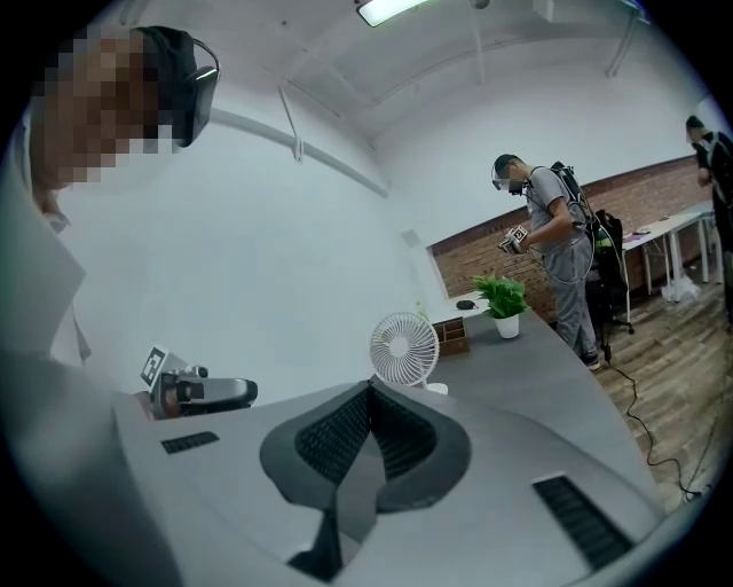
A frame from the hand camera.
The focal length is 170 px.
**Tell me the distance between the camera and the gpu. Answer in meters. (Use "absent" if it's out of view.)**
absent

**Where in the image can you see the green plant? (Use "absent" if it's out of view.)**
[502, 298]

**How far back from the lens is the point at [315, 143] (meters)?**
0.953

